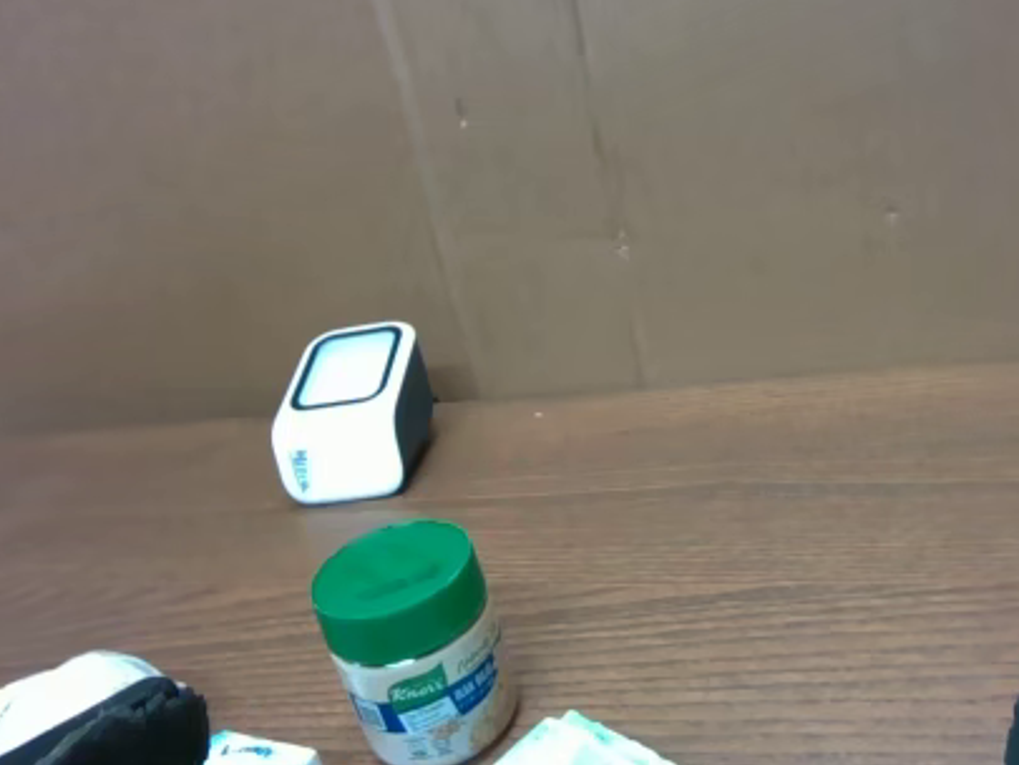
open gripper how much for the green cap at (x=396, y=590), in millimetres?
roughly 61 millimetres
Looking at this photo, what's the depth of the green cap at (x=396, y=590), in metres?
The green cap at (x=396, y=590) sits about 0.311 metres away.
